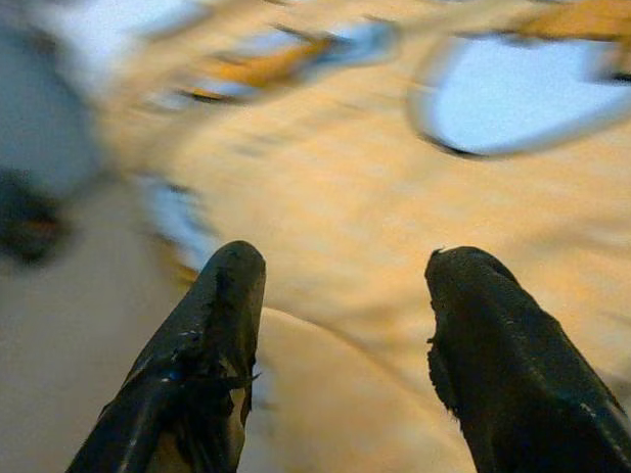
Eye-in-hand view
I need the depth offset of point (424, 43) relative to point (181, 322), please. about 9.2 inches
What's the depth of point (170, 359) in this frame? about 2.4 inches
Please report the distance between the lens and point (529, 342). about 2.5 inches
hey which is further back, point (388, 153) or point (129, 99) point (129, 99)
